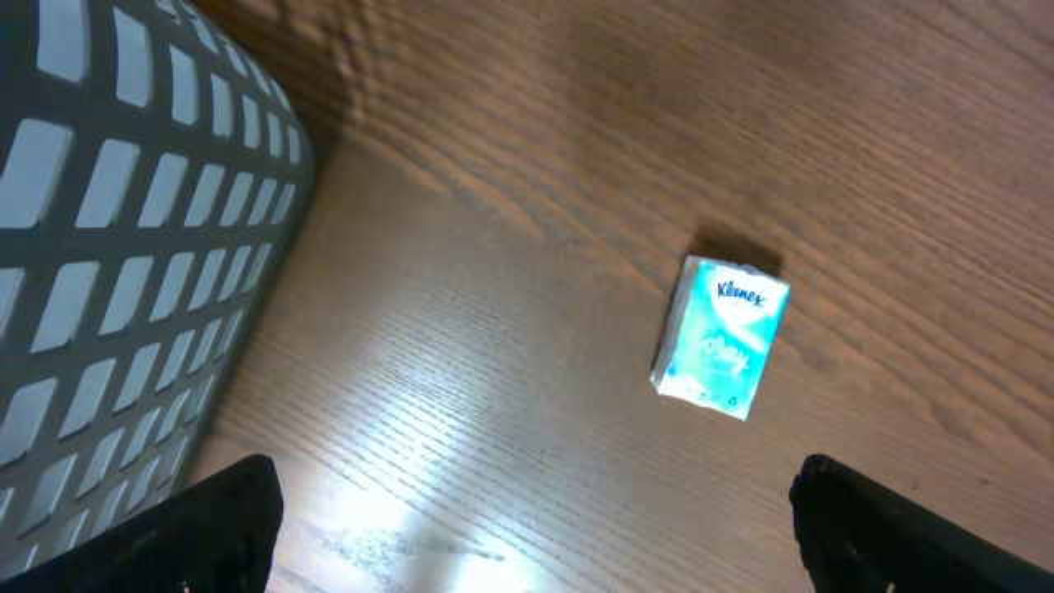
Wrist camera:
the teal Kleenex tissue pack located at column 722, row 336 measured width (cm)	5.5
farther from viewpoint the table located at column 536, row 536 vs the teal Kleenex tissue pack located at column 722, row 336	table
